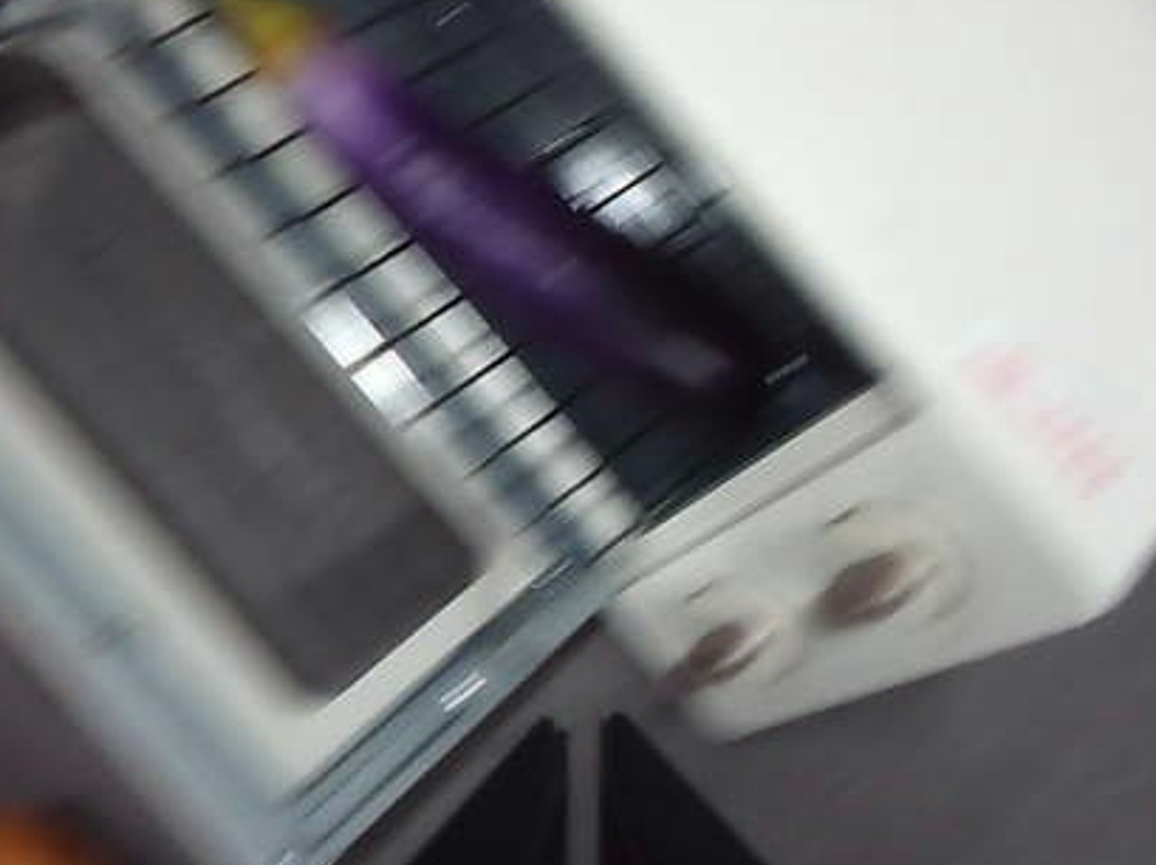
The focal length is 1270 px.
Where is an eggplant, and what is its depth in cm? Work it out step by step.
Position in the image: (538, 264)
Endpoints: (249, 50), (727, 403)
Size in the image = sqrt((727 - 249)**2 + (403 - 50)**2) = 594 px
Real size ~ 20.5 cm
Distance from the camera = focal length * real size / size in the image = 1270 * 20.5 / 594 = 43.8 cm
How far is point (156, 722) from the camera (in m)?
0.389
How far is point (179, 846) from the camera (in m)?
0.379
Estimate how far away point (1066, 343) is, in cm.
32.4
